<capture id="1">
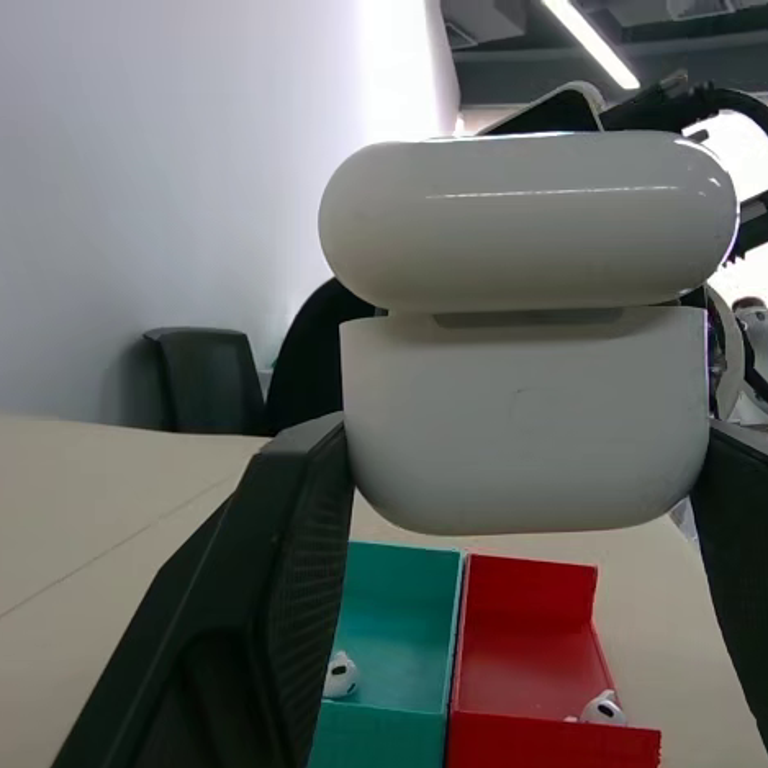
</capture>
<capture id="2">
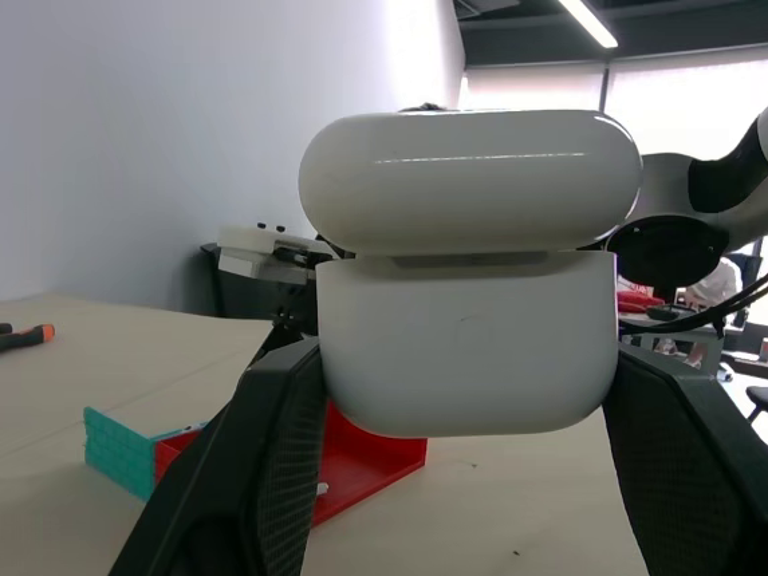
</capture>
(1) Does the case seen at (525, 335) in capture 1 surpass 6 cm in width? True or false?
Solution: False
